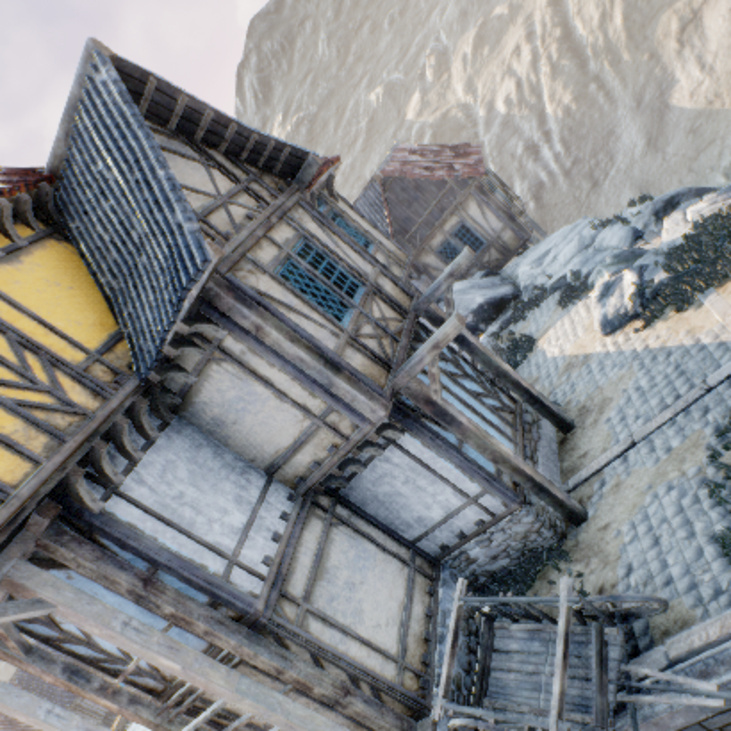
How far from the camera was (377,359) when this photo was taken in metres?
9.04

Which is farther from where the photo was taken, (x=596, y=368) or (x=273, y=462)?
(x=596, y=368)

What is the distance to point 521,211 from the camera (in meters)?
25.1

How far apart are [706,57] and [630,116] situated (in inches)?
208

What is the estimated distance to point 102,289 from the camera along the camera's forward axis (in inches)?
354

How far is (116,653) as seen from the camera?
8096 millimetres

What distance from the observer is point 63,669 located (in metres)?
8.03

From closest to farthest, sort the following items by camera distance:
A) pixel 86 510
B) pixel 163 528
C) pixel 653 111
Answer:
pixel 86 510 < pixel 163 528 < pixel 653 111

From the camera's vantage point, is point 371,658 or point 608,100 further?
point 608,100

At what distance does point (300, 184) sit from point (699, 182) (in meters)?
31.6

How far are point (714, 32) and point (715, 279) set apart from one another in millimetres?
36809

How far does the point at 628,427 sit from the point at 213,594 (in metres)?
7.50

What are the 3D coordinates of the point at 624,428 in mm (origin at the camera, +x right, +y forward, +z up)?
(4693, 10006, -1185)

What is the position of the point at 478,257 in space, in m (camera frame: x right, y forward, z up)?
(4.59, 23.43, 4.12)

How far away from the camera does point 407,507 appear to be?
9835mm

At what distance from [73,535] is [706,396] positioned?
9.27 m

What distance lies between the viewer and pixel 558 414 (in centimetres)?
1127

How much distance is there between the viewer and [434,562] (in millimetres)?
10217

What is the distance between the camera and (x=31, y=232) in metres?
9.04

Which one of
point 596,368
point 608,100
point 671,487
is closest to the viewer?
point 671,487

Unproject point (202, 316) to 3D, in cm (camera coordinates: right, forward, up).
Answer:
(-215, 788, 59)

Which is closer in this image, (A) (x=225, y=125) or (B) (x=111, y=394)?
(B) (x=111, y=394)

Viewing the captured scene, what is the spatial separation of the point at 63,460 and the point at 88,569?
1.38 meters
